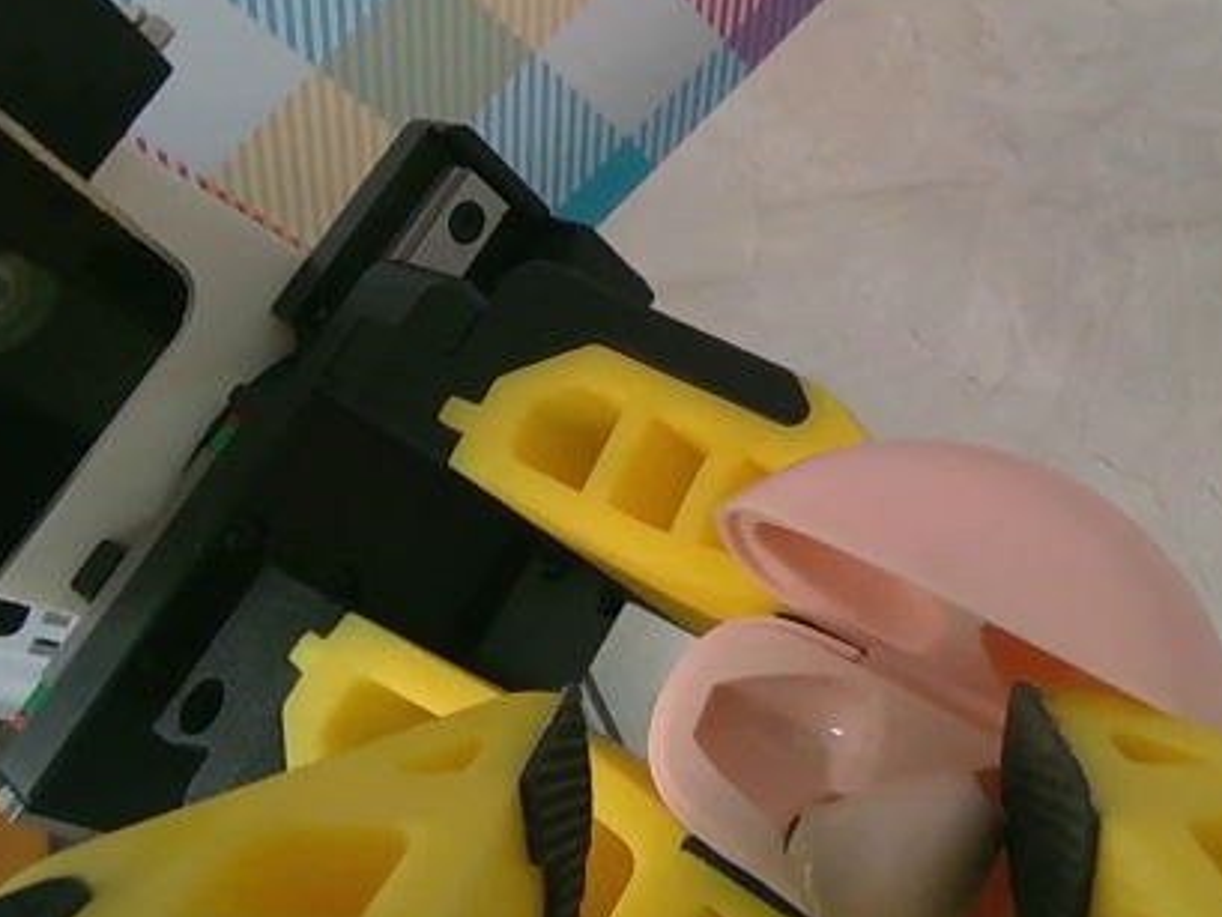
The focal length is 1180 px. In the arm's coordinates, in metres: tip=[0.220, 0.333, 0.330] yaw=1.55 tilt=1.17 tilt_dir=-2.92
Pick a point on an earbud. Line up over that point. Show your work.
Earbud: at (894, 888)
Where the gripper would land: (844, 776)
Gap right in the picture ≈ 0.004 m
Gap up in the picture ≈ -0.010 m
Picture right, in the arm's axes = (cos(yaw), sin(yaw)) = (cos(1.55), sin(1.55)) = (0.021, 1.000)
Picture up, in the arm's axes = (-sin(yaw), cos(yaw)) = (-1.000, 0.021)
Move = gap right × picture right + gap up × picture up = 0.004 × (0.021, 1.000) + (-0.010) × (-1.000, 0.021) = (0.010, 0.004) m
New position = tip + move = (0.220, 0.333) + (0.010, 0.004) = (0.230, 0.337) m
Length of the move = √(0.010² + 0.004²) = 0.011 m
Already lined up (within 0.02 m)? 0.011 < 0.02, so yes
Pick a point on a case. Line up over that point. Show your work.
Case: at (790, 739)
Where the gripper would land: (844, 776)
Gap right in the picture ≈ -0.006 m
Gap up in the picture ≈ 0.004 m
Picture right, in the arm's axes = (cos(yaw), sin(yaw)) = (cos(1.55), sin(1.55)) = (0.021, 1.000)
Picture up, in the arm's axes = (-sin(yaw), cos(yaw)) = (-1.000, 0.021)
Move = gap right × picture right + gap up × picture up = -0.006 × (0.021, 1.000) + 0.004 × (-1.000, 0.021) = (-0.004, -0.006) m
New position = tip + move = (0.220, 0.333) + (-0.004, -0.006) = (0.216, 0.327) m
Length of the move = √((-0.004)² + (-0.006)²) = 0.007 m
Already lined up (within 0.02 m)? 0.007 < 0.02, so yes
